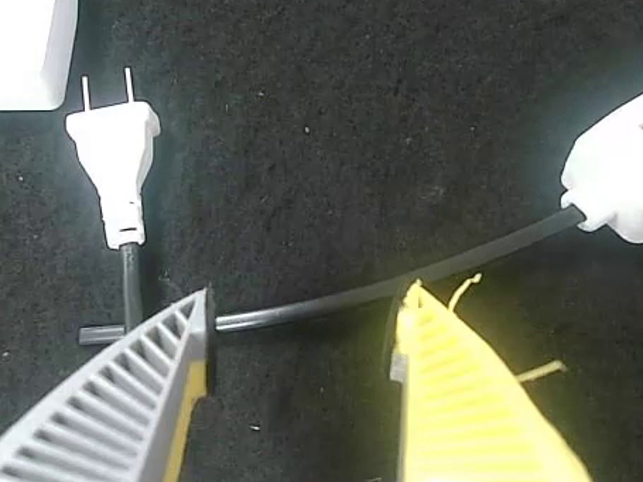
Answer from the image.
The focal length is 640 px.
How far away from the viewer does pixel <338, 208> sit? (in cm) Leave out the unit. 18.5
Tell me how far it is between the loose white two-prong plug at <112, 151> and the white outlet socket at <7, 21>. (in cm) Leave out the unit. 5.2
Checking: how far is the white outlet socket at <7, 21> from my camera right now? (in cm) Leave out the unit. 18.1
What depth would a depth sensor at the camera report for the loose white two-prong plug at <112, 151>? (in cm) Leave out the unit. 17.5
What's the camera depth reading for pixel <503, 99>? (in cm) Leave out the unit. 19.6
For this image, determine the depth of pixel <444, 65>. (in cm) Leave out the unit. 20.1
